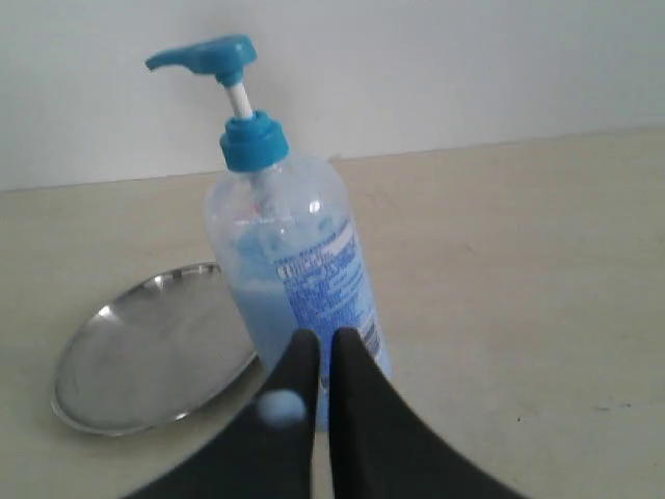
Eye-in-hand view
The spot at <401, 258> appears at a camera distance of 468 millimetres.
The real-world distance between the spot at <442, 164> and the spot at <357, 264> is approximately 344 millimetres.
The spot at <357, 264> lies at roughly 296 millimetres from the camera.
